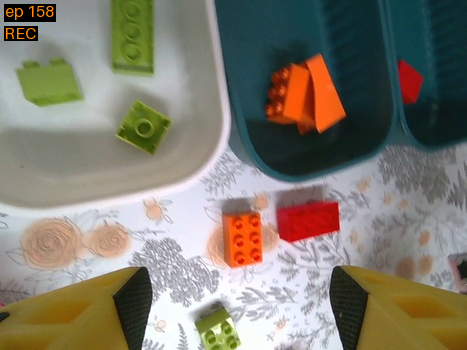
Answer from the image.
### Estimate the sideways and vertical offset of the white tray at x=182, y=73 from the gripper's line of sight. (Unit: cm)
Just 4.8 cm left and 4.5 cm up.

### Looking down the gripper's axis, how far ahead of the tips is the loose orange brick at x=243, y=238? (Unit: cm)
Looks like 14.0 cm.

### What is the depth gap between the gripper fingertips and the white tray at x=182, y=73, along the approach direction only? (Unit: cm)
The white tray at x=182, y=73 is 18.6 cm ahead.

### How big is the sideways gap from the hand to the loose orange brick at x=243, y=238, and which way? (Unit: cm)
For the loose orange brick at x=243, y=238: 0.4 cm right.

